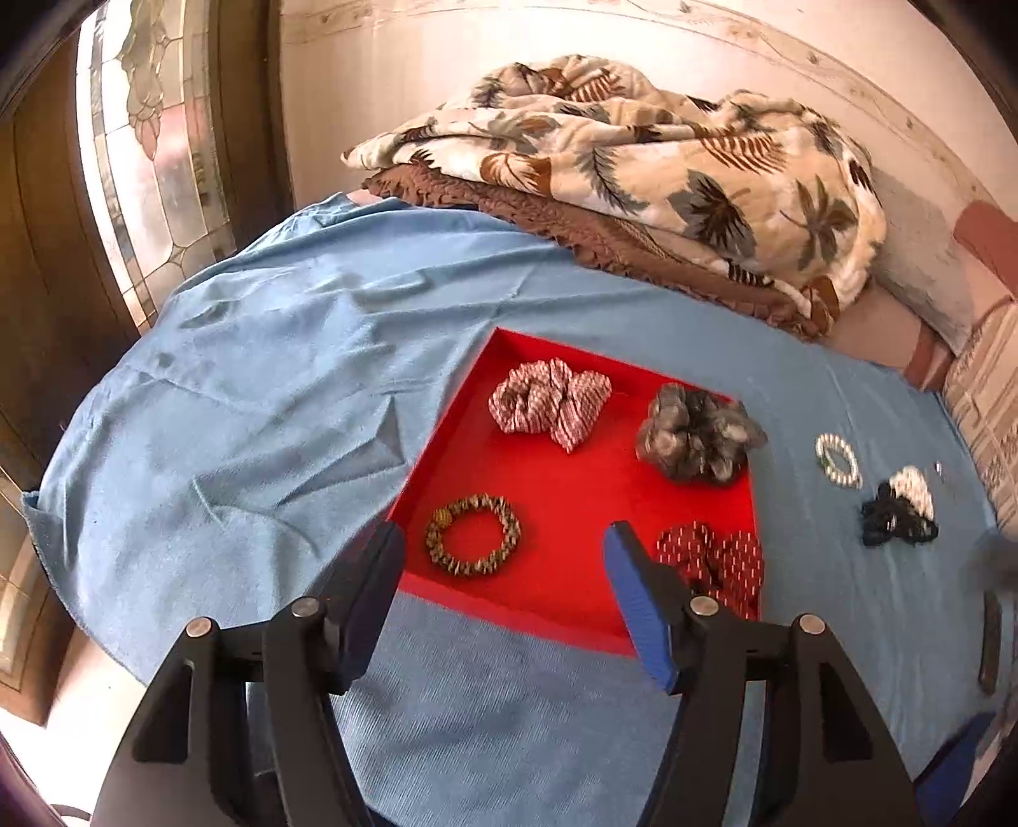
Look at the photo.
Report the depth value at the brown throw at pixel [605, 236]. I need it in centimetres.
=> The brown throw at pixel [605, 236] sits about 51.8 cm away.
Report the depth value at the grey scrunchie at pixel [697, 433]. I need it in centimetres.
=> The grey scrunchie at pixel [697, 433] sits about 27.4 cm away.
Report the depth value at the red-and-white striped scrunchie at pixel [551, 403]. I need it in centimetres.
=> The red-and-white striped scrunchie at pixel [551, 403] sits about 29.5 cm away.
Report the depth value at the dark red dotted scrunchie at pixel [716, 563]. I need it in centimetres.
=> The dark red dotted scrunchie at pixel [716, 563] sits about 21.6 cm away.
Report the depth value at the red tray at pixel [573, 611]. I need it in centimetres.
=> The red tray at pixel [573, 611] sits about 21.6 cm away.
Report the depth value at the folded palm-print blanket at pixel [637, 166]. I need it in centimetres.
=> The folded palm-print blanket at pixel [637, 166] sits about 44.2 cm away.
